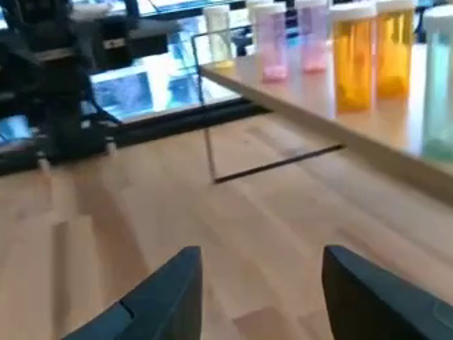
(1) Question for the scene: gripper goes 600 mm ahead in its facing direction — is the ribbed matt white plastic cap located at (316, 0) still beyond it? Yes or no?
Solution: No
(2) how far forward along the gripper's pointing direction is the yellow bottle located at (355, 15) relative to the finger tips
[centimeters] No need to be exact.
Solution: 16 cm along the approach axis.
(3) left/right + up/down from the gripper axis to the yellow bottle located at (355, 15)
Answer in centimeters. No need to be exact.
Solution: Go 6 cm to the right and 6 cm up.
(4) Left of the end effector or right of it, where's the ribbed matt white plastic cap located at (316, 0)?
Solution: I'd say right.
